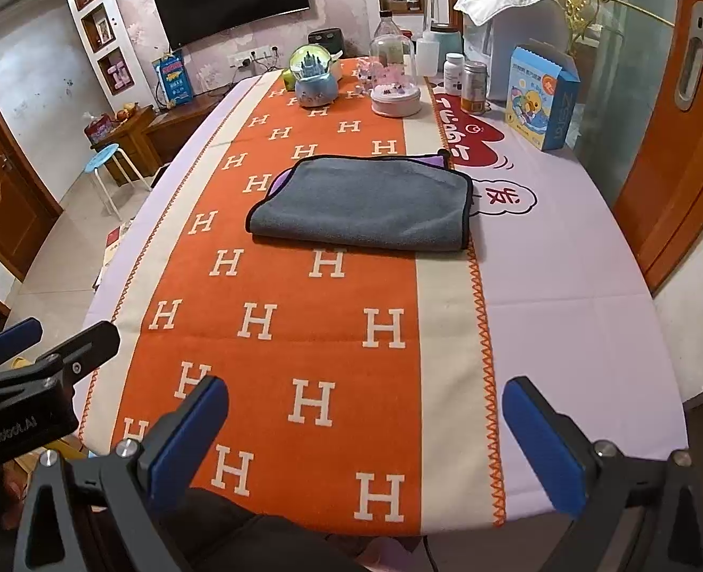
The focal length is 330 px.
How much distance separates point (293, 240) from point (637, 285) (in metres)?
0.490

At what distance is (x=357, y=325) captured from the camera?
35.4cm

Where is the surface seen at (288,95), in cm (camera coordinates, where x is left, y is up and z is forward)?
(17.5, 51.3, 76.5)

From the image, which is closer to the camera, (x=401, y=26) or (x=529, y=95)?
(x=529, y=95)

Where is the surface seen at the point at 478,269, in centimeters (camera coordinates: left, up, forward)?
(-15.3, 2.0, 37.2)

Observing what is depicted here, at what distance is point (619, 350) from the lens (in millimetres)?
279

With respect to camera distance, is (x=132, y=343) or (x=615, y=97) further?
(x=615, y=97)

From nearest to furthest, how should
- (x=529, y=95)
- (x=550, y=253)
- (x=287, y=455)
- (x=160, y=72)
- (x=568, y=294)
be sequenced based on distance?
(x=287, y=455), (x=568, y=294), (x=550, y=253), (x=529, y=95), (x=160, y=72)

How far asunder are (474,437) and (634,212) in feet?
1.404

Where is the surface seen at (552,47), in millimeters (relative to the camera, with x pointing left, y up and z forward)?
(-338, 407, 361)

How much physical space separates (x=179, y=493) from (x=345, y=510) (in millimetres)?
229

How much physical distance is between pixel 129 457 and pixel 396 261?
1.177ft

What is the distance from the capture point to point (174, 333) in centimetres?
38.3

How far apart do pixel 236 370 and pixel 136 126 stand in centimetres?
255.2

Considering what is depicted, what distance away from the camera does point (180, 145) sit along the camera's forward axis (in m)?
2.112

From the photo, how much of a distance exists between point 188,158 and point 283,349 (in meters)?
0.569

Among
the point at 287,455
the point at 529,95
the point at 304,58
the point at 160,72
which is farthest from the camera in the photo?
the point at 160,72

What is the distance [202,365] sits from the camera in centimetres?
35.1

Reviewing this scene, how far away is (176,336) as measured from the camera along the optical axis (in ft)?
1.246

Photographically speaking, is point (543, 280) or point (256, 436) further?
point (543, 280)

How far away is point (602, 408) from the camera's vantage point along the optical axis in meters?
0.250

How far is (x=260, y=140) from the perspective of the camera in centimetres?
63.2

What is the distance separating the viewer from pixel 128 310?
0.419 meters
